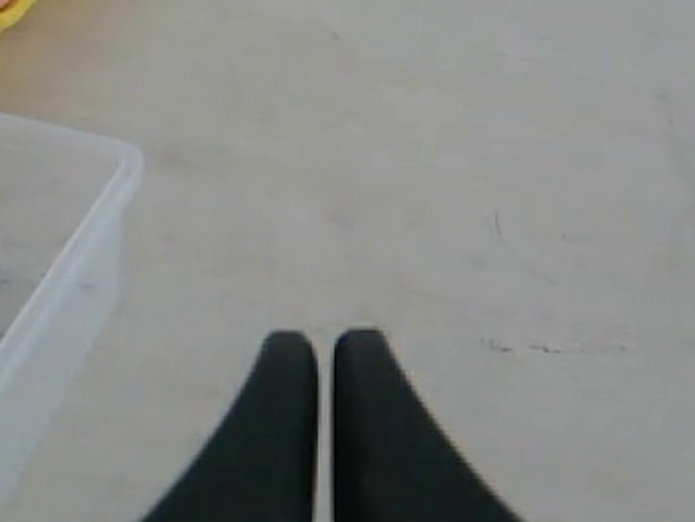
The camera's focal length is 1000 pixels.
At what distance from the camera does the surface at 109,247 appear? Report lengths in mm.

Approximately 313 mm.

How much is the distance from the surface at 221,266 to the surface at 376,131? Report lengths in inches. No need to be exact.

Just about 4 in.

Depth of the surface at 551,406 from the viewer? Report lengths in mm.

That's 343 mm.

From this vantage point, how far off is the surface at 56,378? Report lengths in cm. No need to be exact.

30 cm or so.

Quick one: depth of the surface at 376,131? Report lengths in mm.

Somewhere near 435 mm.

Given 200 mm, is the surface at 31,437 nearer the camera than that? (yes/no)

No.

